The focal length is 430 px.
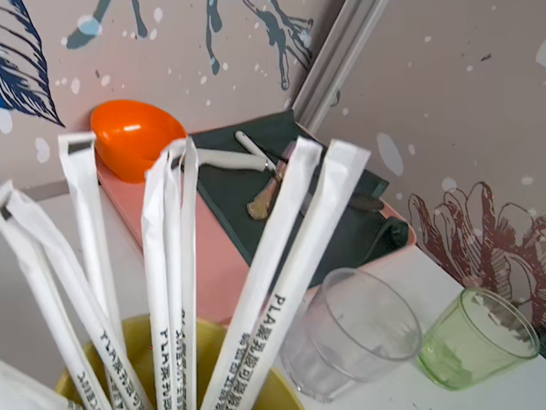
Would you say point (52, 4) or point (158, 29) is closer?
point (52, 4)

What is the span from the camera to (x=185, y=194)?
173 mm

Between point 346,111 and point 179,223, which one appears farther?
point 346,111

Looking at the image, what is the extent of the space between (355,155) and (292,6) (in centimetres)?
54.1

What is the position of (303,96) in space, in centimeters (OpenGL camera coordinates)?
(4.0, 16.4, -76.8)

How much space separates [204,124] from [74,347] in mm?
533

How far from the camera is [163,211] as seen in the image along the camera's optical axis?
0.523ft

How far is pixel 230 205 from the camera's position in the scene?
0.534 meters

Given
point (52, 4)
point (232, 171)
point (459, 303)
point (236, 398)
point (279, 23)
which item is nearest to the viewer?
point (236, 398)

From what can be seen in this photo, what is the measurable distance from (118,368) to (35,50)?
1.144ft

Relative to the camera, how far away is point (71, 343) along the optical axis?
0.472 ft

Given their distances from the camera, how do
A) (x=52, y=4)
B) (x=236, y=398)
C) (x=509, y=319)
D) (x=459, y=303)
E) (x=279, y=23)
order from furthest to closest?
(x=279, y=23) → (x=509, y=319) → (x=459, y=303) → (x=52, y=4) → (x=236, y=398)

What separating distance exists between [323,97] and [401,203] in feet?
0.649

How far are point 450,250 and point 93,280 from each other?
2.103ft

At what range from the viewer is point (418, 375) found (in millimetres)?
480

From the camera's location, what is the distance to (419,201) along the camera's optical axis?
72.3 centimetres

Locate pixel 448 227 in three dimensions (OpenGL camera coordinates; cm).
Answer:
(23.6, -3.4, -70.8)

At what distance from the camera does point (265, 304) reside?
0.640 ft

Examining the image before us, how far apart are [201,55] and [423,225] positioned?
0.405 meters

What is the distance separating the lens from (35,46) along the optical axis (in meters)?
0.384

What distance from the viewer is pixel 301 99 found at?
0.769 meters

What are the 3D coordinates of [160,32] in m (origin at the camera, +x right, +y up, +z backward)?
(-0.133, 0.187, -0.500)

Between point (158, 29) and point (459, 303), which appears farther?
point (158, 29)
